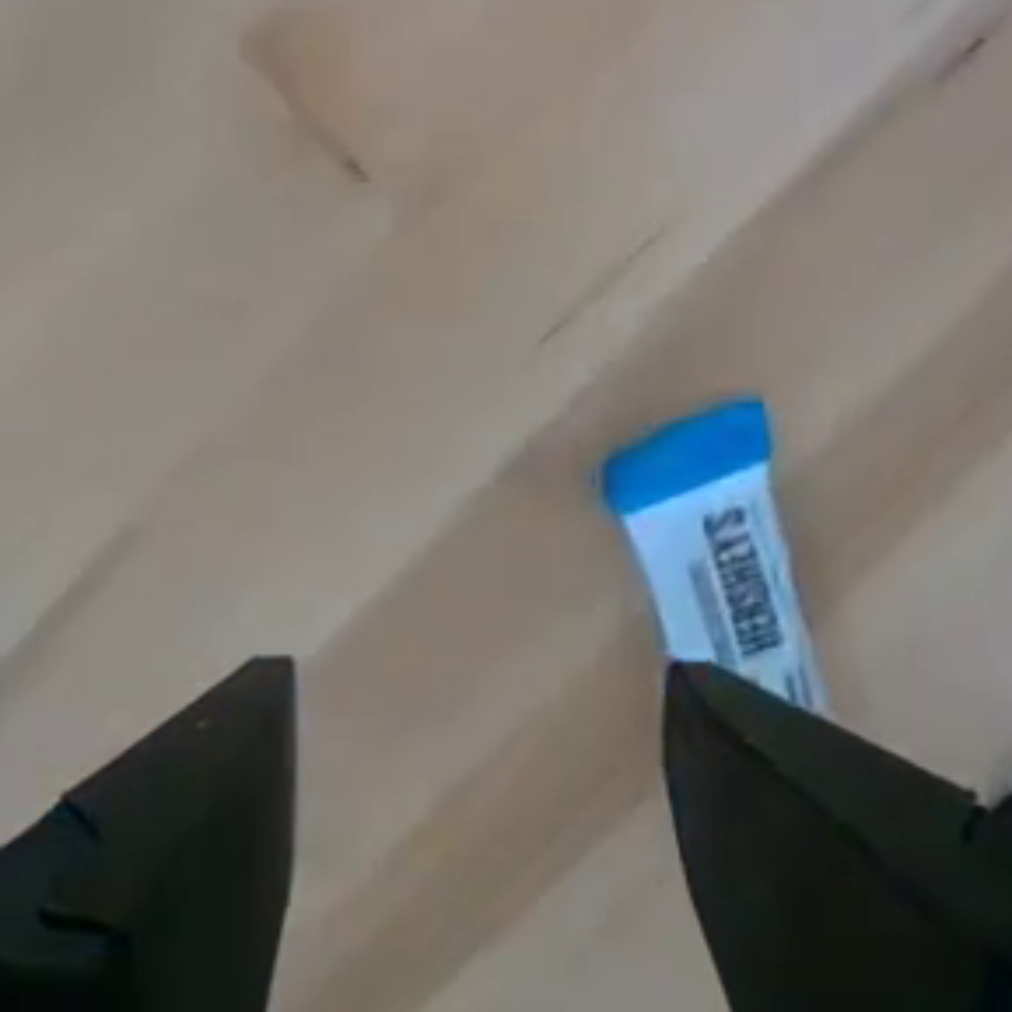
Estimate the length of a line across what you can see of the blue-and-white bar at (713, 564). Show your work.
Physical size ~ 3.0 cm
Opposite edges: (645, 577), (790, 551)
Size in pixels = sqrt((790 - 645)**2 + (577 - 551)**2) = 147 px
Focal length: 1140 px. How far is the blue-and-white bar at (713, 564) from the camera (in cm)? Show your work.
Depth = focal length * physical size / size in pixels = 1140 * 3.0 / 147 = 23.3 cm
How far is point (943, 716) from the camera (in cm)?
25.0
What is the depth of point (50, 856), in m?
0.067
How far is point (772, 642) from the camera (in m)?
0.229
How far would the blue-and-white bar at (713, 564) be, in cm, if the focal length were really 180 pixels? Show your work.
Depth = focal length * physical size / size in pixels = 180 * 3.0 / 147 = 3.7 cm
